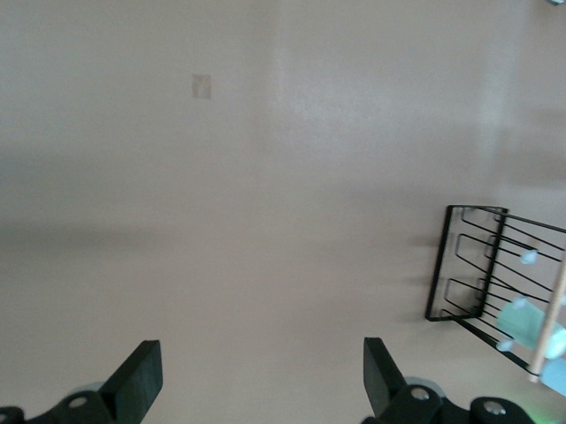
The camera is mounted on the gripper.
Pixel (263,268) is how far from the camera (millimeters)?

539 mm

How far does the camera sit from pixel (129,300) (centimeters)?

49.3 cm

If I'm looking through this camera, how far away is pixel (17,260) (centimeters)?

44.0 cm

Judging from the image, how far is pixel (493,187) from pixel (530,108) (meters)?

0.151 m

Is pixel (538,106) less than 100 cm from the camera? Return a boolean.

true

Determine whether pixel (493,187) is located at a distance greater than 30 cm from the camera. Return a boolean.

true

